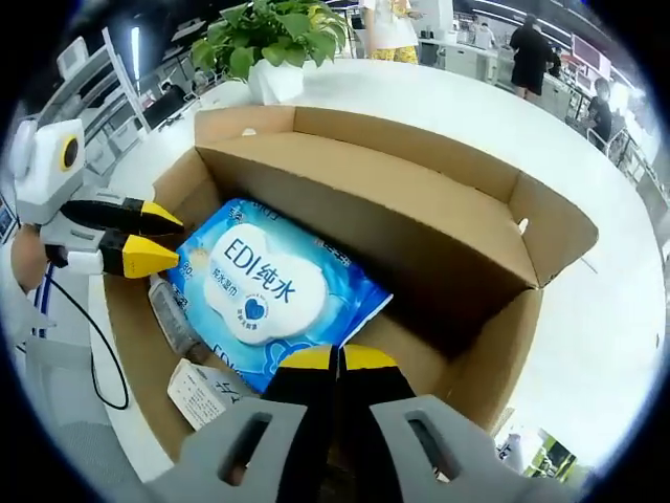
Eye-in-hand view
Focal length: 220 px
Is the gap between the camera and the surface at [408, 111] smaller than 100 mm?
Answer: Nope
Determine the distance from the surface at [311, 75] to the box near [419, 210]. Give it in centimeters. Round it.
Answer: 76 cm
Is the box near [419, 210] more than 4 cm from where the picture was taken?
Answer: Yep
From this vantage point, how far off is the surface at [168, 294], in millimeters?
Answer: 157 mm
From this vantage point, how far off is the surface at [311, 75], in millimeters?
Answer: 584 mm
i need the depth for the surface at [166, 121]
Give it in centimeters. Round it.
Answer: 79 cm
